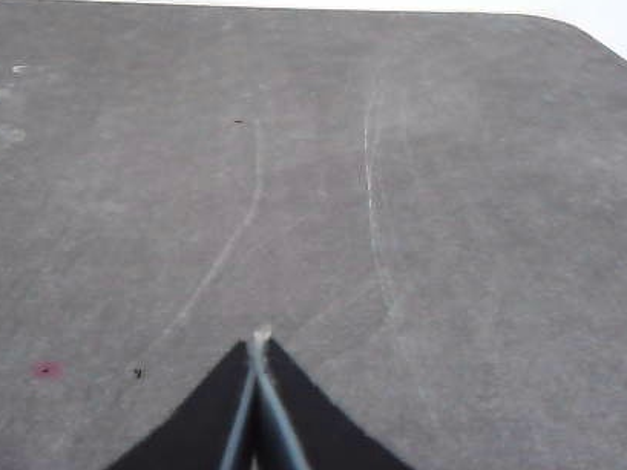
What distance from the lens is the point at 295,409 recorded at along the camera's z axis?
10.0 centimetres

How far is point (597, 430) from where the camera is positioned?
0.291 metres

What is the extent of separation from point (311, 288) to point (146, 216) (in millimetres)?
107

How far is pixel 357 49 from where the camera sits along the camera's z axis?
650 mm

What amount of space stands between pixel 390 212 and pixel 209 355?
0.160 meters

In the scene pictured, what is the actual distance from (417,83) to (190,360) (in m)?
0.375

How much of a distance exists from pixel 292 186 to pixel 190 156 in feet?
0.235

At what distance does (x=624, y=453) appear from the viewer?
0.283 metres

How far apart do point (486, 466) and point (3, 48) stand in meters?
0.510

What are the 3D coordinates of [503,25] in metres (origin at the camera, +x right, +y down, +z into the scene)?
(0.202, -0.225, 0.757)

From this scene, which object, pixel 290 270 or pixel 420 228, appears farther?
pixel 420 228

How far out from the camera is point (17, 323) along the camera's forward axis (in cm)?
29.9

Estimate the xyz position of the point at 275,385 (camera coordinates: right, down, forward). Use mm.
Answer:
(-6, 23, 108)

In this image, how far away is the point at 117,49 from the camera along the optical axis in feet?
1.945

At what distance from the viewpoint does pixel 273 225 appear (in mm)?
389

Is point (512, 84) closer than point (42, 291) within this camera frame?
No

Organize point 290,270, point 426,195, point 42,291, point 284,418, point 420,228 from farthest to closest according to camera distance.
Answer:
point 426,195, point 420,228, point 290,270, point 42,291, point 284,418

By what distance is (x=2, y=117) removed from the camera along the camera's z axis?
18.22 inches

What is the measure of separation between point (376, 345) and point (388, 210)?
118mm

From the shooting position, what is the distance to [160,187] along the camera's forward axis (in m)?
0.409

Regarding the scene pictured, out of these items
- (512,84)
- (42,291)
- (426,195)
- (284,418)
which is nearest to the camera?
(284,418)

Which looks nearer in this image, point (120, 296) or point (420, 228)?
point (120, 296)

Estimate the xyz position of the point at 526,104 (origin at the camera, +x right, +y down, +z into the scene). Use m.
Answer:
(0.170, -0.105, 0.571)
